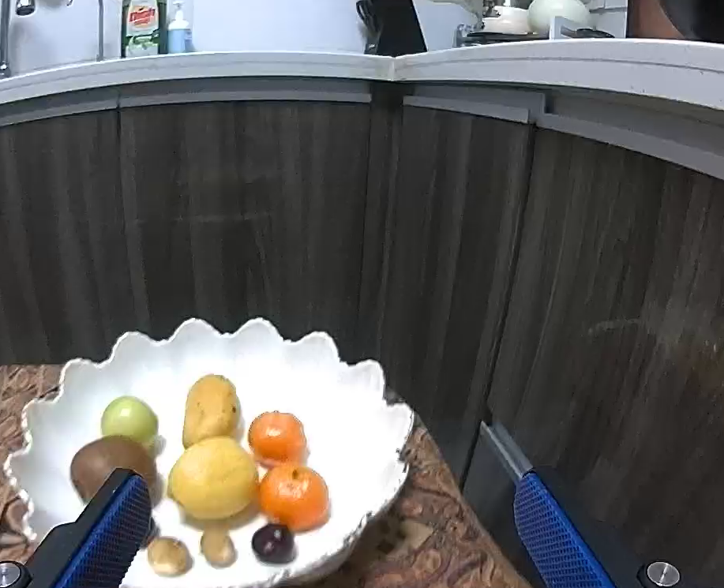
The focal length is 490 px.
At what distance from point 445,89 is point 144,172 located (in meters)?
0.461

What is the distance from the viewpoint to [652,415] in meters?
0.290

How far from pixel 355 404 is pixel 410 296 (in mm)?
381

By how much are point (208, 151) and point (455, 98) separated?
1.243ft

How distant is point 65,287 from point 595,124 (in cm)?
79.4

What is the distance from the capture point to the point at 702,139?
0.238 meters

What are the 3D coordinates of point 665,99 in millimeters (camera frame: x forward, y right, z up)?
(241, 188, 123)

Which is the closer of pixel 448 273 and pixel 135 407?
pixel 135 407

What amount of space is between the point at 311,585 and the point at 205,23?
1236 mm

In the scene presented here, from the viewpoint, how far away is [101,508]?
3.21 inches

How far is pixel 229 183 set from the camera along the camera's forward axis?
73.4cm

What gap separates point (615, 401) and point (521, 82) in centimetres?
28.1

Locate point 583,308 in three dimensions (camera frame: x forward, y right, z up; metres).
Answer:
(0.368, 0.181, -0.010)

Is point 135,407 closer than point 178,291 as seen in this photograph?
Yes

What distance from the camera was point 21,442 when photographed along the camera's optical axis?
1.111 ft

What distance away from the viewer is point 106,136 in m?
0.650

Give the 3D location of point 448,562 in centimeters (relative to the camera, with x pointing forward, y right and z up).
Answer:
(28.3, 5.9, -17.5)

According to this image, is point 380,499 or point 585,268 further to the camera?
point 585,268

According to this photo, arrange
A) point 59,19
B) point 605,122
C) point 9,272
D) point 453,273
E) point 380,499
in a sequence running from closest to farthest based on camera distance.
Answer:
point 380,499, point 605,122, point 453,273, point 9,272, point 59,19

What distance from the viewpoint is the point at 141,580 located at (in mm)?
236

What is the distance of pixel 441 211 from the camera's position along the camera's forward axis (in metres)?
0.617

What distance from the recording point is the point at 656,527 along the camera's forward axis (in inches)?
10.68

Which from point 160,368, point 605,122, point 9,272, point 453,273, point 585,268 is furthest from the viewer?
point 9,272
